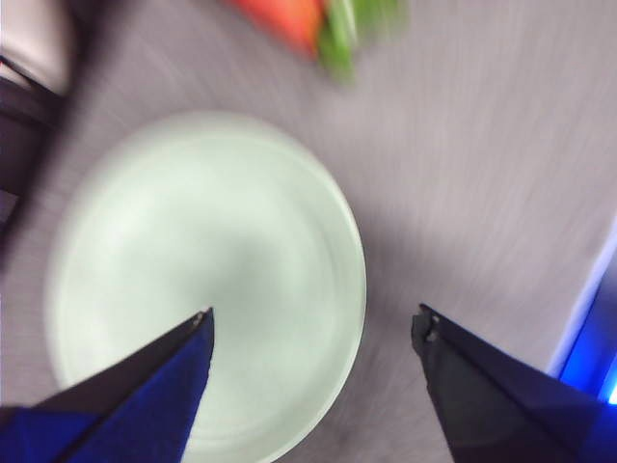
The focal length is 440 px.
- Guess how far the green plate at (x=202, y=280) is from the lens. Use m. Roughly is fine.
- 0.28 metres
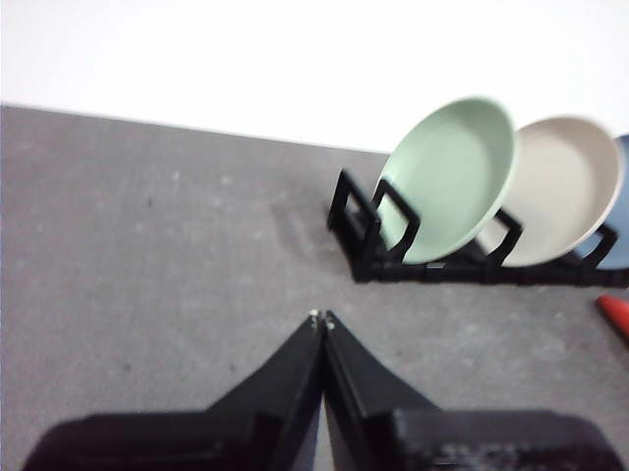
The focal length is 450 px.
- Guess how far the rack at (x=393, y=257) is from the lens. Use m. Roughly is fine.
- 0.48 metres
